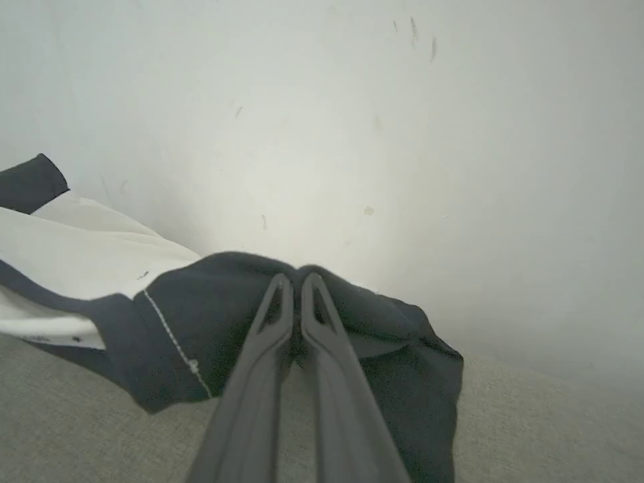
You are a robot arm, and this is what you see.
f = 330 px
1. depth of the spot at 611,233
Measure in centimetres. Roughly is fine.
Roughly 30 centimeters
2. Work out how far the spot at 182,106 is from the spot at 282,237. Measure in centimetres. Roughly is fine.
Roughly 19 centimeters
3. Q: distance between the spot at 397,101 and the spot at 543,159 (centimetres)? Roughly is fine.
Roughly 13 centimeters
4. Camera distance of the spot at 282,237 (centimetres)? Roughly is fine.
Roughly 41 centimeters
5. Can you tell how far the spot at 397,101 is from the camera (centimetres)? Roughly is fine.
Roughly 30 centimeters
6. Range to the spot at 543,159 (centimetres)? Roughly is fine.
Roughly 28 centimeters
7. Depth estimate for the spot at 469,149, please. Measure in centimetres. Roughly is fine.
Roughly 30 centimeters
